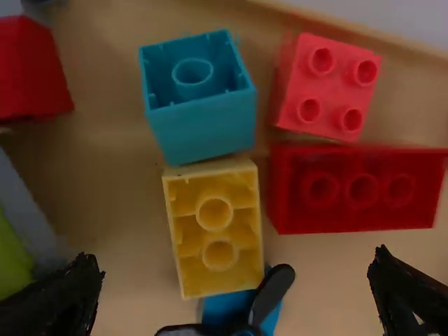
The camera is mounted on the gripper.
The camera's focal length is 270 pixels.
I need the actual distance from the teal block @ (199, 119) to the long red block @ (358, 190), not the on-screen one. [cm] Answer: My estimate is 6.9 centimetres.
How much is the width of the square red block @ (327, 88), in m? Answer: Something like 0.036 metres.
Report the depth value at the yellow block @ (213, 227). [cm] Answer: 10.1 centimetres, roughly.
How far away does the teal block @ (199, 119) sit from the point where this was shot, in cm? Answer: It's 8.6 centimetres away.
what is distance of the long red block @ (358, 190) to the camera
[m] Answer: I'd say 0.108 metres.
